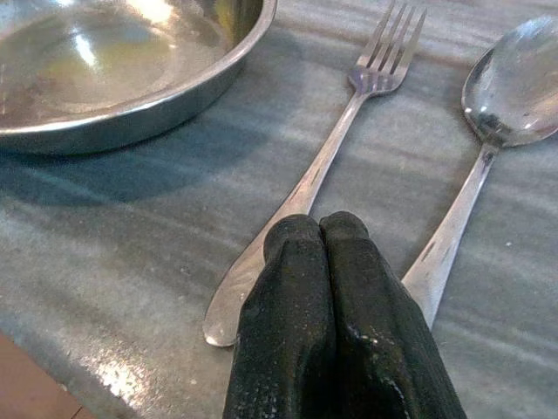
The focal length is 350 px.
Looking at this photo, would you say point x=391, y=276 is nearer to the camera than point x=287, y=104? yes
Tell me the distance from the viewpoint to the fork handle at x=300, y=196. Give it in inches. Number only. 4.6
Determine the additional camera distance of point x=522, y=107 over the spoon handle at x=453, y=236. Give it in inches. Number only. 1.0
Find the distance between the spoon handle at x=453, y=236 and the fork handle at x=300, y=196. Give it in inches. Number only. 1.9
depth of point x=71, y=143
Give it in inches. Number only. 4.2
